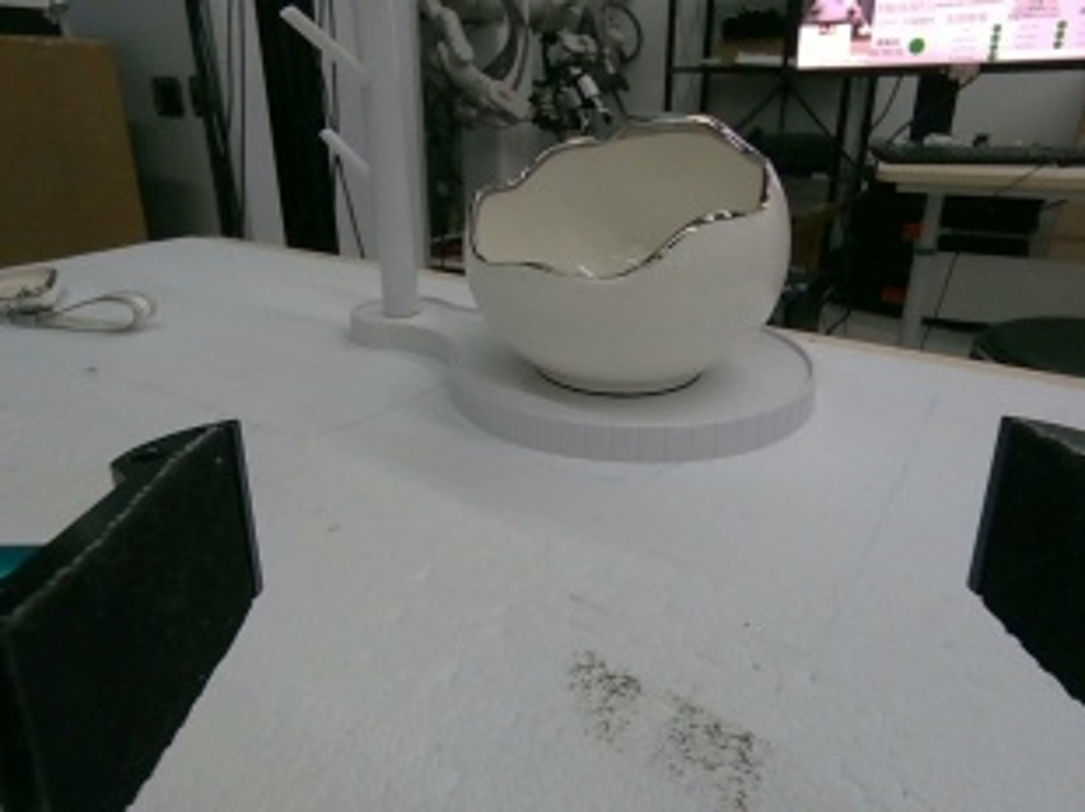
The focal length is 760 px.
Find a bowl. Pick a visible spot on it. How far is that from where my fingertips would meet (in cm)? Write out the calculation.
Where the fingertips would meet: at (590, 478), depth: about 11.2 cm
Bowl: at (659, 288), depth: about 26.9 cm
Ahead = object depth - fingertip depth = 26.9 - 11.2 = 15.7 cm
Right of the fingertips: about 3.7 cm
Down from the fingertips: about -5.5 cm
Distance = sqrt(ahead^2 + right^2 + down^2) = sqrt(15.7^2 + 3.7^2 + (-5.5)^2) = 17.0 cm
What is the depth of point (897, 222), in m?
2.084
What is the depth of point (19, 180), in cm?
133.3
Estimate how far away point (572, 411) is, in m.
0.300
